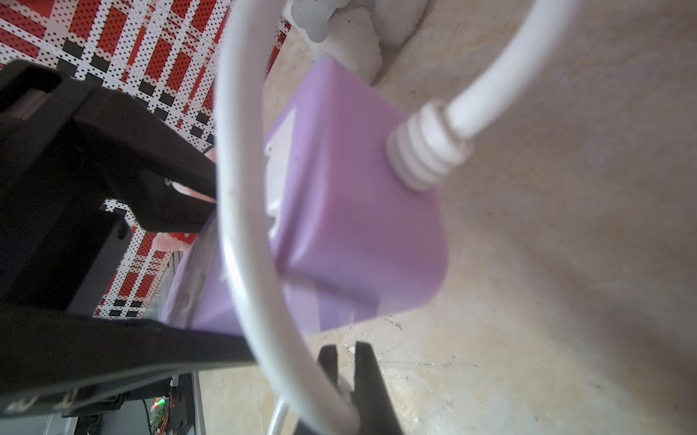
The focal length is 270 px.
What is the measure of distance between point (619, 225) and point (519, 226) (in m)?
0.042

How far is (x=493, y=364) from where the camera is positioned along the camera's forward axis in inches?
6.00

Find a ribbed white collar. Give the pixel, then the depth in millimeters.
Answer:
(426, 149), 51 millimeters

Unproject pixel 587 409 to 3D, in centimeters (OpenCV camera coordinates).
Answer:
(10.9, 8.2, 12.4)

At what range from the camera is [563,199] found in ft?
0.498

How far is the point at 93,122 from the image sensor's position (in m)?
0.084

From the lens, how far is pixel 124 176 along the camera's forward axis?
0.103 m

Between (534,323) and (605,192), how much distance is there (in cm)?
7.4

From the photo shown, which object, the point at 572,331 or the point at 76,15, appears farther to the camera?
the point at 76,15

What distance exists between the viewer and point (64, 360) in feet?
0.196

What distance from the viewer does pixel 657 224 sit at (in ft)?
0.411

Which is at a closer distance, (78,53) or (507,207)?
(507,207)

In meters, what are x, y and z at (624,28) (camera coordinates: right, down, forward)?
(0.158, -0.101, 0.154)

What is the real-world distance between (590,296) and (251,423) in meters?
0.312

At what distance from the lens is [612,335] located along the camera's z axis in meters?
0.125

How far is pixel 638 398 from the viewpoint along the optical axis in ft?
0.377

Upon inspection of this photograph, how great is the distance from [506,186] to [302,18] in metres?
0.210
